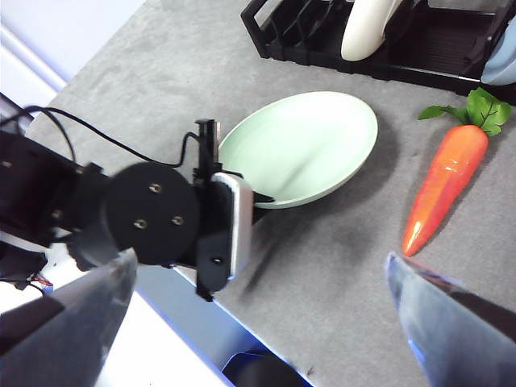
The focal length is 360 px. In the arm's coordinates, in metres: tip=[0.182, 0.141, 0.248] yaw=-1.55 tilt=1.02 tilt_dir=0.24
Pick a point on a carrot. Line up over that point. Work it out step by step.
Carrot: at (447, 185)
Spot straight below the gripper: (353, 370)
Offset right in the image ≈ 0.112 m
Offset up in the image ≈ 0.148 m
Image right, in the arm's axes = (cos(yaw), sin(yaw)) = (cos(-1.55), sin(-1.55)) = (0.021, -1.000)
Image up, in the arm's axes = (-sin(yaw), cos(yaw)) = (1.000, 0.021)
Move = offset right · image right + offset up · image up = 0.112 · (0.021, -1.000) + 0.148 · (1.000, 0.021) = (0.150, -0.109) m
Goal = tip + move = (0.182, 0.141) + (0.150, -0.109) = (0.332, 0.032) m
Length of the move = √(0.150² + (-0.109)²) = 0.185 m
Lined up already (within 0.02 m)? 0.185 ≥ 0.02, so no
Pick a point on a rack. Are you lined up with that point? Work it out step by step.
Rack: at (435, 48)
Spot straight below the gripper: (353, 370)
Offset right in the image ≈ 0.152 m
Offset up in the image ≈ 0.353 m
Image right, in the arm's axes = (cos(yaw), sin(yaw)) = (cos(-1.55), sin(-1.55)) = (0.021, -1.000)
Image up, in the arm's axes = (-sin(yaw), cos(yaw)) = (1.000, 0.021)
Move = offset right · image right + offset up · image up = 0.152 · (0.021, -1.000) + 0.353 · (1.000, 0.021) = (0.356, -0.145) m
Goal = tip + move = (0.182, 0.141) + (0.356, -0.145) = (0.538, -0.004) m
Length of the move = √(0.356² + (-0.145)²) = 0.384 m
Lined up (within 0.02 m)? 0.384 ≥ 0.02, so no
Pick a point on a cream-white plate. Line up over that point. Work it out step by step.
Cream-white plate: at (367, 27)
Spot straight below the gripper: (353, 370)
Offset right in the image ≈ 0.070 m
Offset up in the image ≈ 0.300 m
Image right, in the arm's axes = (cos(yaw), sin(yaw)) = (cos(-1.55), sin(-1.55)) = (0.021, -1.000)
Image up, in the arm's axes = (-sin(yaw), cos(yaw)) = (1.000, 0.021)
Move = offset right · image right + offset up · image up = 0.070 · (0.021, -1.000) + 0.300 · (1.000, 0.021) = (0.301, -0.064) m
Goal = tip + move = (0.182, 0.141) + (0.301, -0.064) = (0.483, 0.077) m
Length of the move = √(0.301² + (-0.064)²) = 0.308 m
Lined up already (within 0.02 m)? 0.308 ≥ 0.02, so no
